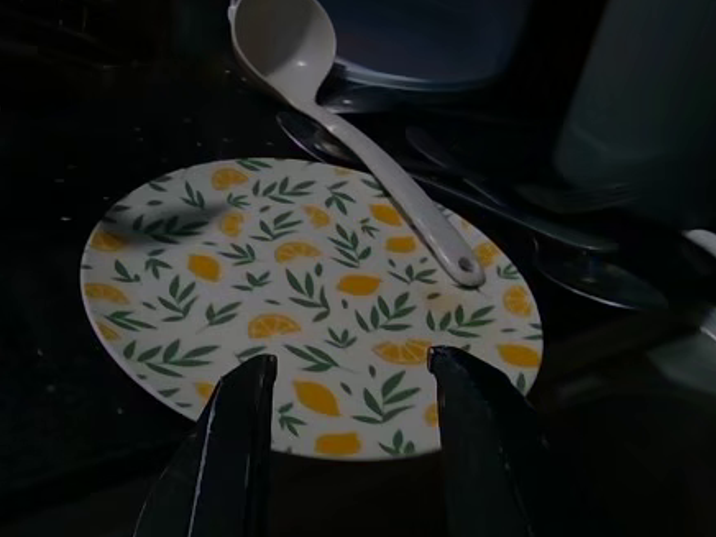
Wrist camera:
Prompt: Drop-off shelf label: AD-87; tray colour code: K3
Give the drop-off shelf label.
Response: The drop-off shelf label is AD-87.

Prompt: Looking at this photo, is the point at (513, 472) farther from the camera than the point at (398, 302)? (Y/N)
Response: N

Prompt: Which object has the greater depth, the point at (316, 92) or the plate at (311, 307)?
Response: The point at (316, 92)

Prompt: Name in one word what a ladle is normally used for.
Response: Serving

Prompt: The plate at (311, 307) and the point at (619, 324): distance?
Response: 162 mm

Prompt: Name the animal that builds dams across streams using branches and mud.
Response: The beaver

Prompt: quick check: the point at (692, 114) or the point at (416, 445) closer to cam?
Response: The point at (416, 445)

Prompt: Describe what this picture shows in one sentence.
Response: A dimly lit dark surface holds a round plate with a lemon and leaf pattern, a white ladle resting on its edge, and some metal cutlery nearby, with two dark gripper fingers in front.

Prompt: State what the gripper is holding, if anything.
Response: The gripper doesn't appear to be holding anything between its fingers.

